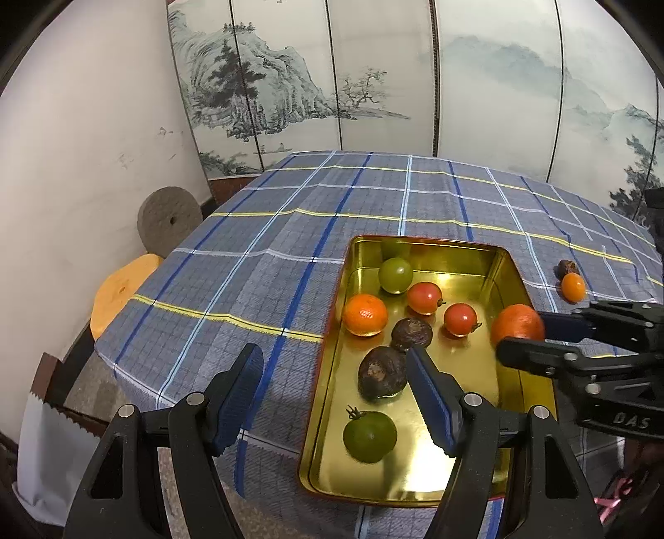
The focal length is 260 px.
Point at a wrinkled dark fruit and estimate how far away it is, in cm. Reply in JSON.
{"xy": [381, 375], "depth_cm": 17.9}
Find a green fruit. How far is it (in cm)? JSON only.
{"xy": [369, 433], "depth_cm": 14.1}
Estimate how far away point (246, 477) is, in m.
0.15
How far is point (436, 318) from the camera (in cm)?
23.7
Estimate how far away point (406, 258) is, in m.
0.27
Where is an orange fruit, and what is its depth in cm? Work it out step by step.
Pixel: (365, 313)
Endpoints: (344, 305), (385, 325)
Span in pixels = √((385 - 344)² + (325 - 305)²) = 46 px
Real span ≈ 4.0 cm
Depth = focal length · real span / span in pixels = 260 · 4.0 / 46 = 22.6 cm
